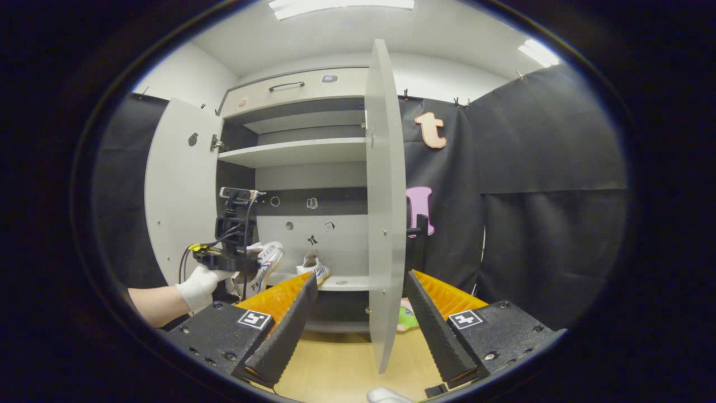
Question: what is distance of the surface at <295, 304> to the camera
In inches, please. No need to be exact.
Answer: Maybe 4in.

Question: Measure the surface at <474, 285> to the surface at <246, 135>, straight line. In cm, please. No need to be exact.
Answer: Straight line: 172cm.

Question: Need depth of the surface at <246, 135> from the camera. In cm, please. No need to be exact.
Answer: Roughly 58cm from the viewpoint.

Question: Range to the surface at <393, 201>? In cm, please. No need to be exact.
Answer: The surface at <393, 201> sits about 18cm away.

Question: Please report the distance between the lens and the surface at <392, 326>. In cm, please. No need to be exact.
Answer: The surface at <392, 326> sits about 20cm away.

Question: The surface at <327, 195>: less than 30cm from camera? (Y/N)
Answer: N

